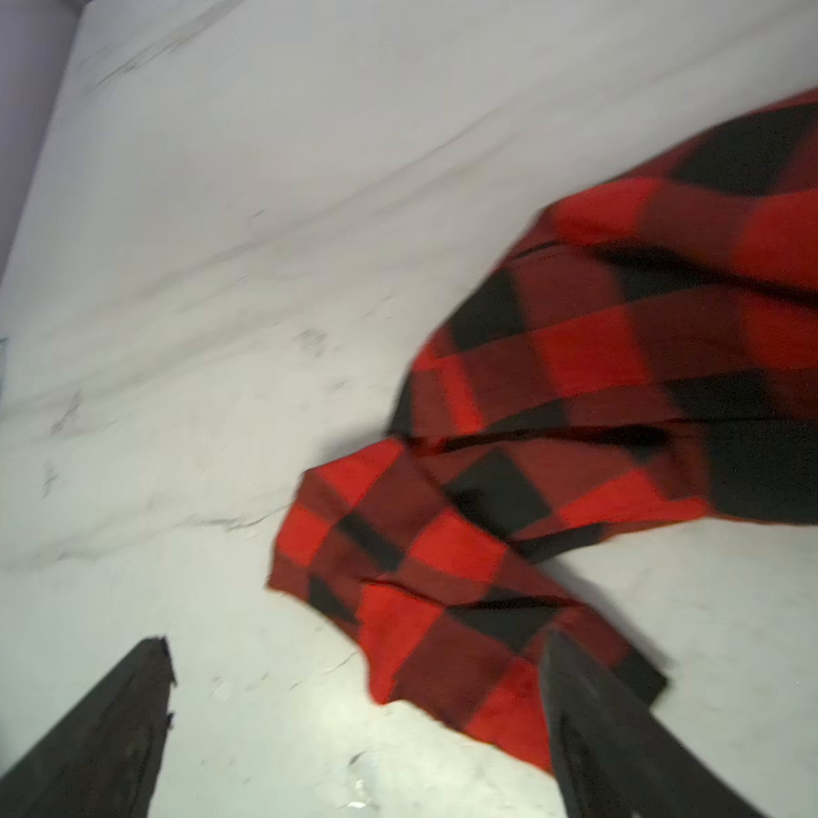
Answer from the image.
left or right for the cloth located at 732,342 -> right
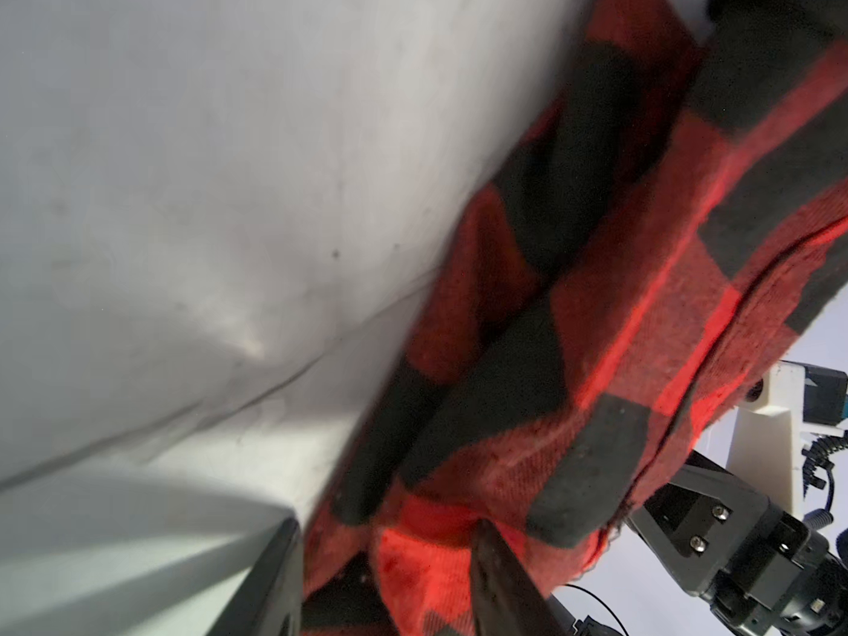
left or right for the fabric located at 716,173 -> right
